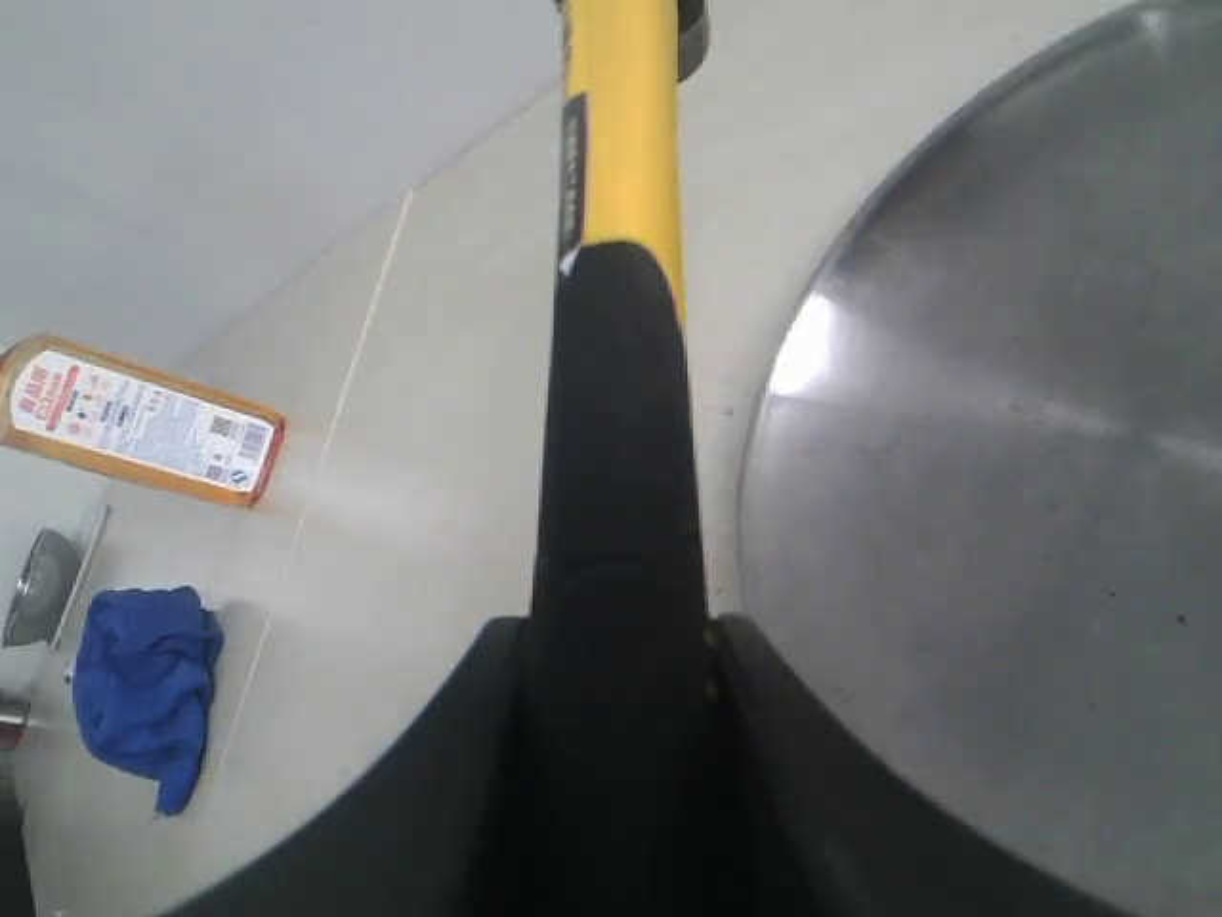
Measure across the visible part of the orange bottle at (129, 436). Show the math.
Physical span: about 8.9 cm
Opposite edges: (118, 477), (150, 369)
Apparent span = sqrt((150 - 118)^2 + (477 - 369)^2) = 113 px
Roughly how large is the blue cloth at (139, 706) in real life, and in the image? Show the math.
Physical span: about 14.4 cm
Opposite edges: (129, 772), (159, 589)
Apparent span = sqrt((159 - 129)^2 + (772 - 589)^2) = 185 px
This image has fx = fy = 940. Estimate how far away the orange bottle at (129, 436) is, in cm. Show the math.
Depth = focal length * physical span / apparent span = 940 * 8.9 / 113 = 74.0 cm
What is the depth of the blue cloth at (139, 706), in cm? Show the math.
Depth = focal length * physical span / apparent span = 940 * 14.4 / 185 = 73.2 cm
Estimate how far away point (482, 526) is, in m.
0.441
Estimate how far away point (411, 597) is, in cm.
47.6
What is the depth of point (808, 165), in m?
0.337
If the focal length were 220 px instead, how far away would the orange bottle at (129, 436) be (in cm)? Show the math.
Depth = focal length * physical span / apparent span = 220 * 8.9 / 113 = 17.3 cm
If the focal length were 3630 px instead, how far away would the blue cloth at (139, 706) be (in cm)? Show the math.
Depth = focal length * physical span / apparent span = 3630 * 14.4 / 185 = 282.6 cm
